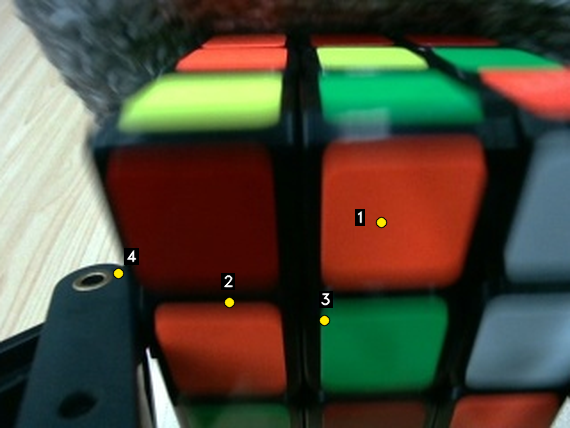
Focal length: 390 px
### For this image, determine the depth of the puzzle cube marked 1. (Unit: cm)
~5.1 cm

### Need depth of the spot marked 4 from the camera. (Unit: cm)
~7.9 cm

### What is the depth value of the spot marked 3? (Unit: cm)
~6.1 cm

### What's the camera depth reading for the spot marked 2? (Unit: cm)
~6.1 cm

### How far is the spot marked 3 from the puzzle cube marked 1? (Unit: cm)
~2.0 cm

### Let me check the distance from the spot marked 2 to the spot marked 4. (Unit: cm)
~3.1 cm

